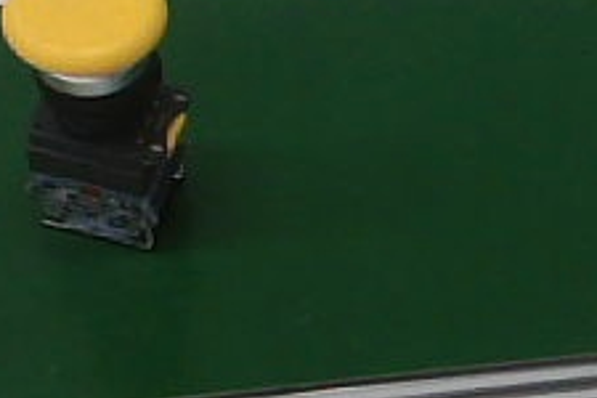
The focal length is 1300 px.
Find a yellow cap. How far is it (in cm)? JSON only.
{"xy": [88, 11], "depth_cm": 30.1}
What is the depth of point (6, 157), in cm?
37.2
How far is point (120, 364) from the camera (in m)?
0.333
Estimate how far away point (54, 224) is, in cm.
35.3
